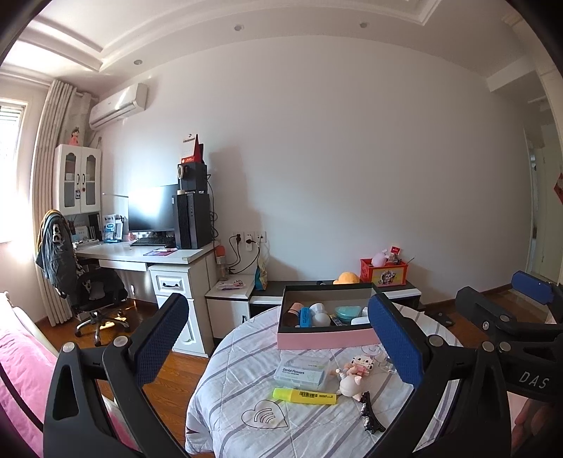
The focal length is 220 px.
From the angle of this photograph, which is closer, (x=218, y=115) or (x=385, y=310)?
(x=385, y=310)

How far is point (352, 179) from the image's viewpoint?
154.0 cm

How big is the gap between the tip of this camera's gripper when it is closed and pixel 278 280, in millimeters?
1580

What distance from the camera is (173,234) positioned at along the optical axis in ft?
5.316

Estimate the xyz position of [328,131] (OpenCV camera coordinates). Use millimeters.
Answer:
(397, -775, 1515)

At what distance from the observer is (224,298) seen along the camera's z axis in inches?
51.93

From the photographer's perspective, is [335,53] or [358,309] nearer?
[358,309]

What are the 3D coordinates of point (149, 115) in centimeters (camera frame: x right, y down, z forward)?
(-124.4, -113.3, 162.8)

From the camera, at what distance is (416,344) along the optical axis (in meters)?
0.061

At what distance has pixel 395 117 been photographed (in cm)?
144.1

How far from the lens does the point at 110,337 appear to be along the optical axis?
1.279 metres

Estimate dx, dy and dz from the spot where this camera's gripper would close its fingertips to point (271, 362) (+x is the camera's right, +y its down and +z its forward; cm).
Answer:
(-0.9, 22.4, 24.5)

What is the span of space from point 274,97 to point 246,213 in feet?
3.197

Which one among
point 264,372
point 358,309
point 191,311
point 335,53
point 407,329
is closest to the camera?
point 407,329

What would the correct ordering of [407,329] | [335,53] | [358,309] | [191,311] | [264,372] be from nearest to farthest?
[407,329] → [264,372] → [358,309] → [191,311] → [335,53]

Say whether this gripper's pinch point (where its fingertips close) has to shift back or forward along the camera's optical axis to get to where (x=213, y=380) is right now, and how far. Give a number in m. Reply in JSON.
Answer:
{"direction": "forward", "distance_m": 0.186}

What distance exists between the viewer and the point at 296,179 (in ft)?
5.174

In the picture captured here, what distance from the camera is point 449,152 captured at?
4.631 ft

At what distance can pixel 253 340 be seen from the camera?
17.86 inches

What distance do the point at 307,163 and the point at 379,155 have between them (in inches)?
23.02

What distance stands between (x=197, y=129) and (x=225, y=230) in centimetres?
89.5

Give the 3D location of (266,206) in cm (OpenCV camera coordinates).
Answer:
(-7.3, -19.1, 161.7)

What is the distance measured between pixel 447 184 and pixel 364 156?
85.9cm

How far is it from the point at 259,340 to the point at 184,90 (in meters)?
2.086

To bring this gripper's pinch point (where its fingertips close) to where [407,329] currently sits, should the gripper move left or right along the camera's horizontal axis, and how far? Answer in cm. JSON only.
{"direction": "right", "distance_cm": 5.5}

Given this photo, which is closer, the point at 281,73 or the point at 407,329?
the point at 407,329

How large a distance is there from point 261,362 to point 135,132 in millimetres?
2261
